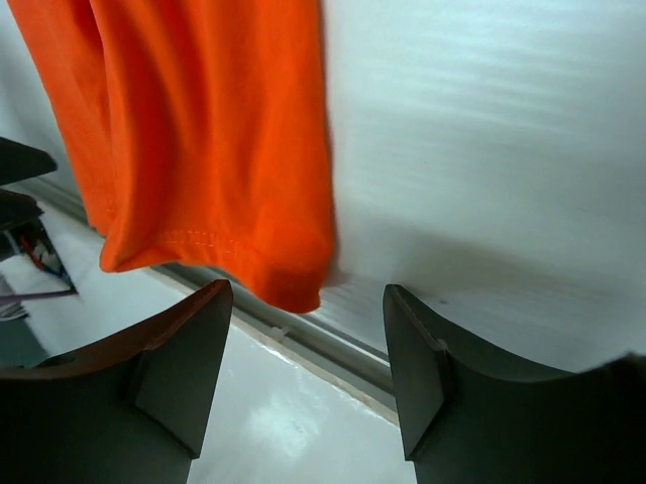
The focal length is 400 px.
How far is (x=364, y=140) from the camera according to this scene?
12.9cm

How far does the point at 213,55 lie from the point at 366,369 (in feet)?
0.492

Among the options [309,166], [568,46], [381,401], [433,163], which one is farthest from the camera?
[381,401]

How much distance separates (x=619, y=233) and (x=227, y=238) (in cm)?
14.6

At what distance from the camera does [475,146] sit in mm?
109

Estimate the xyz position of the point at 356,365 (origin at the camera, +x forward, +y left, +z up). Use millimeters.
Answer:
(196, -17, -58)

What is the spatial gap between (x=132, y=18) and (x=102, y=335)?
0.417m

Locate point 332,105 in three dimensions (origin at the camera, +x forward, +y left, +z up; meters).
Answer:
(0.129, -0.003, 0.047)

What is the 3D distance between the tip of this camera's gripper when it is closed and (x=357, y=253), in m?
0.025

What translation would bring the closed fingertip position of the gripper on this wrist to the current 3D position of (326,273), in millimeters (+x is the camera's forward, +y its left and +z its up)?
(23, -8, 5)

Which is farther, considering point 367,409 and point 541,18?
point 367,409

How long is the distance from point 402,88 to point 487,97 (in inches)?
0.94

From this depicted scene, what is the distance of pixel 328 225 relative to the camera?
154 mm

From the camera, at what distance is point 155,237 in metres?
0.194

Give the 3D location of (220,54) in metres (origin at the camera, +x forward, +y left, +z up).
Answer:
(0.135, 0.035, 0.066)

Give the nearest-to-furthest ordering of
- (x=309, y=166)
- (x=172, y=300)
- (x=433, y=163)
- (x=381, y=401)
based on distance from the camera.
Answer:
(x=433, y=163)
(x=309, y=166)
(x=381, y=401)
(x=172, y=300)

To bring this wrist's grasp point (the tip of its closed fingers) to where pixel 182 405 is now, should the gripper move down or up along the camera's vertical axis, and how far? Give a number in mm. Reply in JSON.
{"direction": "down", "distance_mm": 24}

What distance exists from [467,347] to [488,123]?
5.9 centimetres

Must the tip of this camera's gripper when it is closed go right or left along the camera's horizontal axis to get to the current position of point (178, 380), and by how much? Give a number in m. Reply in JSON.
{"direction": "left", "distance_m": 0.029}

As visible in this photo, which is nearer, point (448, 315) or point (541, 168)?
point (541, 168)

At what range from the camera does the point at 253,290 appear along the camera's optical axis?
0.579ft

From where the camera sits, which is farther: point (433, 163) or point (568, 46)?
point (433, 163)

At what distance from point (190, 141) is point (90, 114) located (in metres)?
0.080

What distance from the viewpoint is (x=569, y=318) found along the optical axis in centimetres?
11.7

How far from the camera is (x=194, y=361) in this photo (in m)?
0.108

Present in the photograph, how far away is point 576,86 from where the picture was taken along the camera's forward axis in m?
0.089

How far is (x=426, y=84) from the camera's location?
0.108 metres
